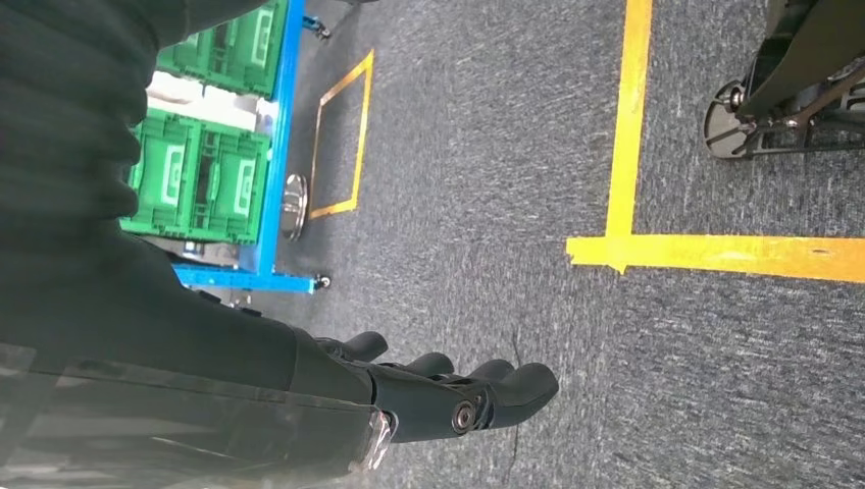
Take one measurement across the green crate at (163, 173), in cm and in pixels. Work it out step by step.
Real size ≈ 27.1 cm
Edges: (154, 234), (170, 114)
Apparent size = √((170 − 154)² + (234 − 114)²) = 121 px
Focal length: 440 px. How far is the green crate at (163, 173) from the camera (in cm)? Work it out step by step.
Distance = focal length × real size / apparent size = 440 × 27.1 / 121 = 98.5 cm
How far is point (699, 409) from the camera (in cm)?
36.9
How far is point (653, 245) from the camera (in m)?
0.418
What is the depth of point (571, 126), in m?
0.515
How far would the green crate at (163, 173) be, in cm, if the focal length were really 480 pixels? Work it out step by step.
Distance = focal length × real size / apparent size = 480 × 27.1 / 121 = 107.5 cm
